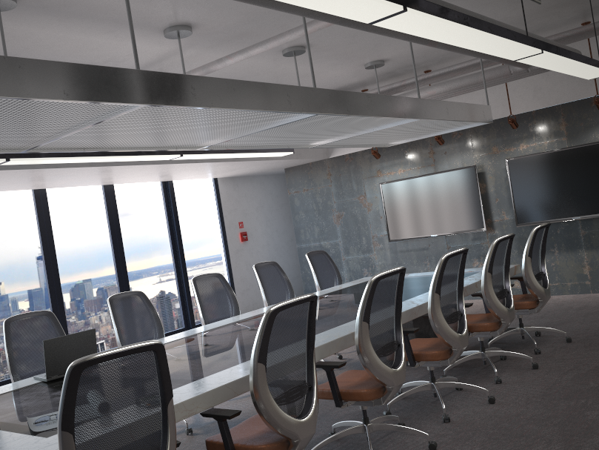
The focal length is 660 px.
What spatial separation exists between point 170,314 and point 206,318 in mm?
4341

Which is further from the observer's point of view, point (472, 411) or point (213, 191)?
point (213, 191)

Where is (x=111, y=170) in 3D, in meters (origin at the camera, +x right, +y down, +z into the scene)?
(-2.35, -0.67, 8.11)

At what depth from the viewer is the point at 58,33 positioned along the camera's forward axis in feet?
17.2

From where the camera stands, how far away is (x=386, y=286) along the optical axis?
415cm

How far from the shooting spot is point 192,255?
11.0m

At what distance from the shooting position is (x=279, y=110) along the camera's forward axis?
445 cm

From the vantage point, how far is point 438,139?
9.22 m

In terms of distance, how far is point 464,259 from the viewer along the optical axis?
493 cm

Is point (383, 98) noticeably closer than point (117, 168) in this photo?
Yes

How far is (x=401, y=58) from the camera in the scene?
823 centimetres

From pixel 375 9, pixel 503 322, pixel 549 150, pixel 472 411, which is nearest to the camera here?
pixel 375 9

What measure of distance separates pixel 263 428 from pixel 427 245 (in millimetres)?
7028

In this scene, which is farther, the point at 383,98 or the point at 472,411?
the point at 383,98

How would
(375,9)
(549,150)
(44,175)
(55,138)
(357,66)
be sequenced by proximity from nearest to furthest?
1. (375,9)
2. (55,138)
3. (44,175)
4. (357,66)
5. (549,150)

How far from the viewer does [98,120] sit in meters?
3.80

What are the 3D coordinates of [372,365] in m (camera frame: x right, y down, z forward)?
(0.44, 0.84, 3.96)

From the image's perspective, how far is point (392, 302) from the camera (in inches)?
168

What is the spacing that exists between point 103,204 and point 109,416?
7.61 m

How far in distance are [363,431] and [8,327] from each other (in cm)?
279

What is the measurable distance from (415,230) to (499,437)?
616cm

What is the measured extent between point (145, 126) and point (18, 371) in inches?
84.6

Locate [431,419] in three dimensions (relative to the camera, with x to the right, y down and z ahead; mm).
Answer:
(934, 1382, 4705)
